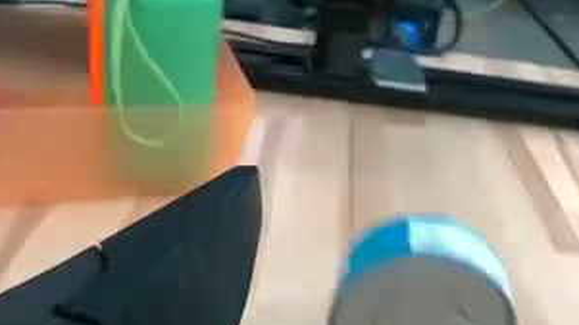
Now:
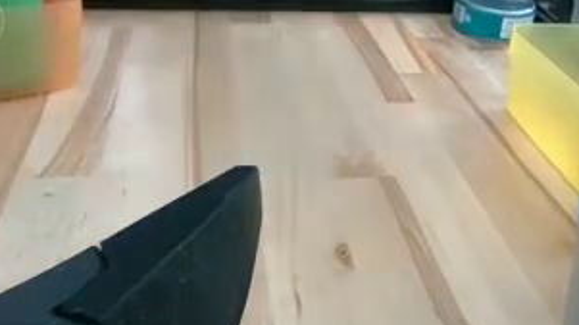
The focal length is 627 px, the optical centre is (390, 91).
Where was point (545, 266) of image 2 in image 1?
out of view
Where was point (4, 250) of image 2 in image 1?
out of view
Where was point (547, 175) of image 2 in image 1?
out of view
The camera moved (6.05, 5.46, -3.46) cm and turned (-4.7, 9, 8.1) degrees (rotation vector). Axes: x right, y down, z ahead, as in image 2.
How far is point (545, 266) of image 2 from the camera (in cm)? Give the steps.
Same point in image 1: out of view, so can't triangulate
Depth ≈ 34.1 cm
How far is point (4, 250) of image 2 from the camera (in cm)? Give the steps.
Same point in image 1: out of view, so can't triangulate
Depth ≈ 30.4 cm
